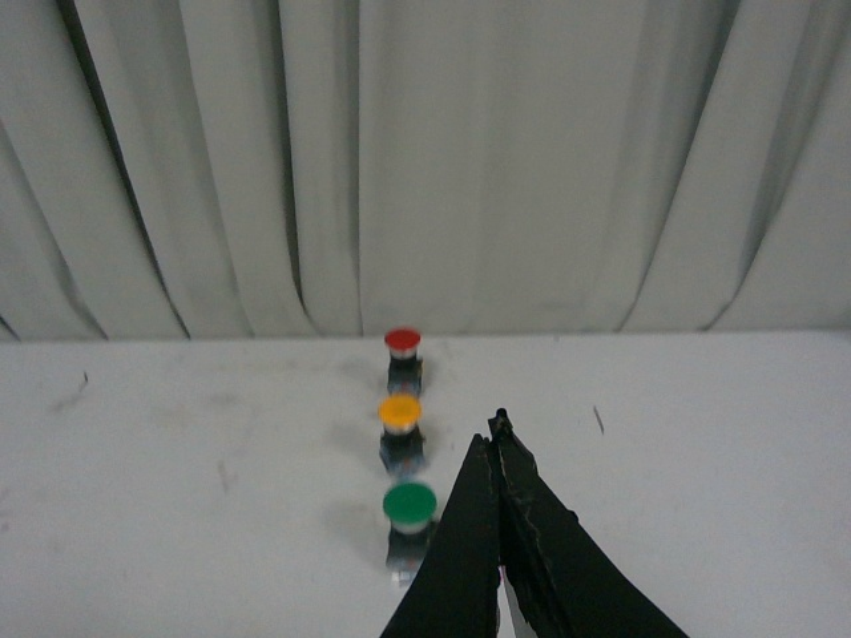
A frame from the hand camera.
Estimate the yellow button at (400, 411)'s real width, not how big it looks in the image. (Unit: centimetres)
Around 3.6 centimetres across.
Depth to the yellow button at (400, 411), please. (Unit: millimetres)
Close to 464 millimetres.
